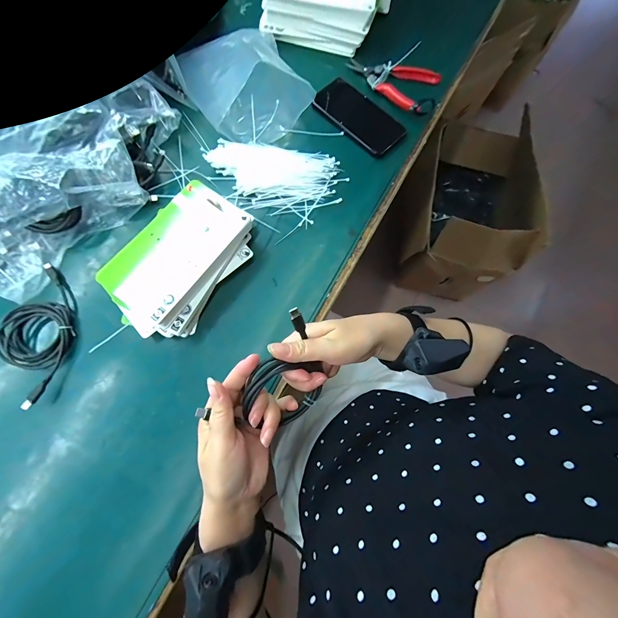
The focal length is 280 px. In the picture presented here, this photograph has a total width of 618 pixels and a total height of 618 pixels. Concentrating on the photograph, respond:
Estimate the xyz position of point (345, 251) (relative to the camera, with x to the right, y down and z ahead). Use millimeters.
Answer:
(53, -84, 408)

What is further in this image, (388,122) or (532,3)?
(532,3)

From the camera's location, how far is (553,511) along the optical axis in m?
0.18

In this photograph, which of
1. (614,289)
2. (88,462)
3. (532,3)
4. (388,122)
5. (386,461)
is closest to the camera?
(386,461)

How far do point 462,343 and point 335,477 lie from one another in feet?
0.66

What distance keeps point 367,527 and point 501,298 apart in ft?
5.57

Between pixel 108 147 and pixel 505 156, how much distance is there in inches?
50.57

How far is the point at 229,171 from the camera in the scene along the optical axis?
1.426 feet

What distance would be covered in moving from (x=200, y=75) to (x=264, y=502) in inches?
36.07

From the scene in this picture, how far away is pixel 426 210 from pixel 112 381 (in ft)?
3.42

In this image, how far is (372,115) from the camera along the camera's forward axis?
463mm

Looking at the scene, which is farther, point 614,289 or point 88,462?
point 614,289

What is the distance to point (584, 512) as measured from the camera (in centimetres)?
17.5

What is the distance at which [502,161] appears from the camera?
1083mm

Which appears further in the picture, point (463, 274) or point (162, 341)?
point (463, 274)

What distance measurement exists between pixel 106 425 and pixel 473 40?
0.83 metres

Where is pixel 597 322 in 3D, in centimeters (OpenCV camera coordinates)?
(142.5, 6.8, 138.2)

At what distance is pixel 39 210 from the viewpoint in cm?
30.6

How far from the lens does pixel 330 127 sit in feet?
1.52

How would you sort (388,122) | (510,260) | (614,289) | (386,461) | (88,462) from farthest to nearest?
(614,289) > (510,260) > (388,122) > (88,462) > (386,461)

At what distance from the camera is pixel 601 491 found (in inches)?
7.06

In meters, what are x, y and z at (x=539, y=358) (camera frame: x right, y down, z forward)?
(0.248, 0.053, 0.300)

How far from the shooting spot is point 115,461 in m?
0.33
